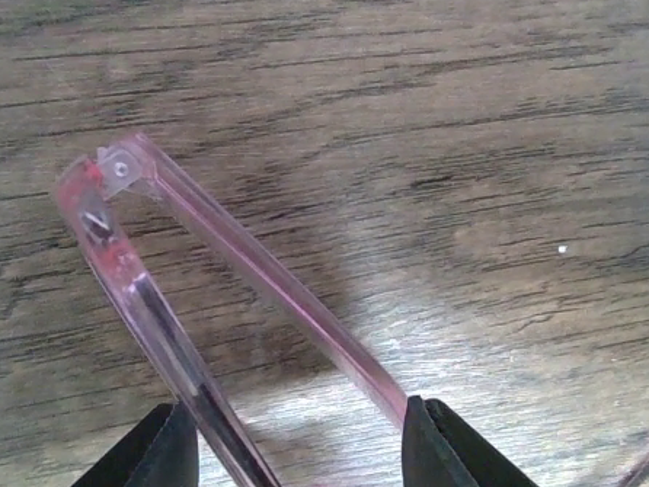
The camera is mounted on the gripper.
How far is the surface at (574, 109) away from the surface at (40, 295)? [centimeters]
About 10.3 centimeters.

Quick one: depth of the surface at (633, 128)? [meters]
About 0.115 meters.

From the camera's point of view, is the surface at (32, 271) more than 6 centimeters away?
Yes.

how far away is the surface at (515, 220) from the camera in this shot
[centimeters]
About 11.3 centimeters.

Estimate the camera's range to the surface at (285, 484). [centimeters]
About 11.4 centimeters.

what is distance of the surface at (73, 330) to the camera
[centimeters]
About 9.6 centimeters.

